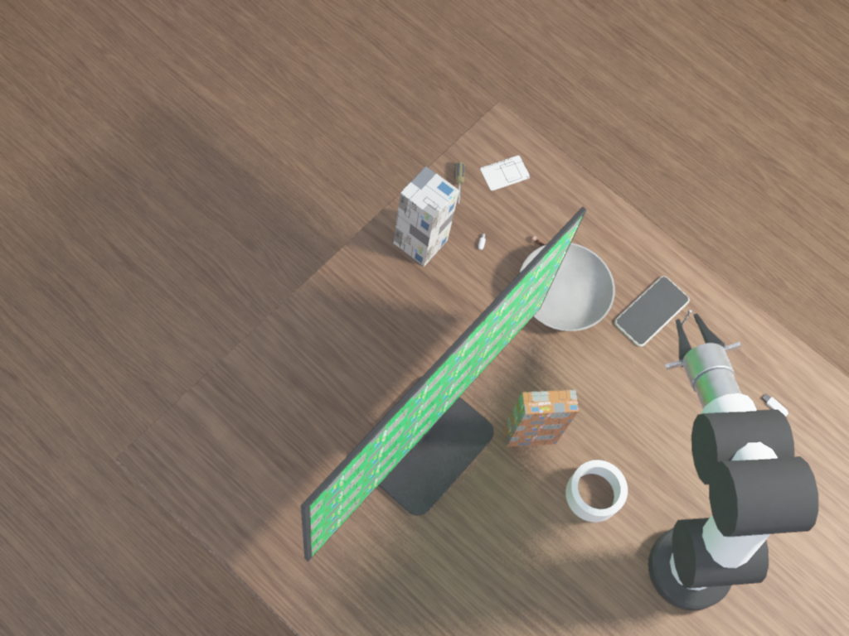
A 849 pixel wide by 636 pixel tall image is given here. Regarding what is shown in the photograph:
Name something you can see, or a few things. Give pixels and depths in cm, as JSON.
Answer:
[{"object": "box", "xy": [540, 417], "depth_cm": 181.3}]

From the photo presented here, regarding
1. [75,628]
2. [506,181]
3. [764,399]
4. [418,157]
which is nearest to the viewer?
[764,399]

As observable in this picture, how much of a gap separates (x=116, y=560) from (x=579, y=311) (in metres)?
1.28

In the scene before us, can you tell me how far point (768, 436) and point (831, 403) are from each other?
502 mm

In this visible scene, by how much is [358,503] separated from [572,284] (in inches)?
24.70

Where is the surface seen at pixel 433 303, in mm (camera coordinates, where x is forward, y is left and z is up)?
(2060, -16, 27)

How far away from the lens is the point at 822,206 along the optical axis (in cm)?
313.9

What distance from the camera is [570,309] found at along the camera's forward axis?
6.810ft

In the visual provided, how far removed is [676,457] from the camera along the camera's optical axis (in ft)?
6.51

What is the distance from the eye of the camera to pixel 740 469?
154.8cm

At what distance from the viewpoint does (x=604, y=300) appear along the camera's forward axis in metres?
2.07

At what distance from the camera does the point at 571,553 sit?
1.90m

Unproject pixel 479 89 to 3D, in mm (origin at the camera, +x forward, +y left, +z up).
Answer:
(3192, -160, 663)

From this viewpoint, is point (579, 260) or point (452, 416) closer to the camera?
point (452, 416)

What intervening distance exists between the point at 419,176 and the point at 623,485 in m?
0.65

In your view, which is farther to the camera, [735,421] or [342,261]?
[342,261]

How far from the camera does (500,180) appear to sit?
85.60 inches

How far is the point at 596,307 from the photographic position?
206.9cm
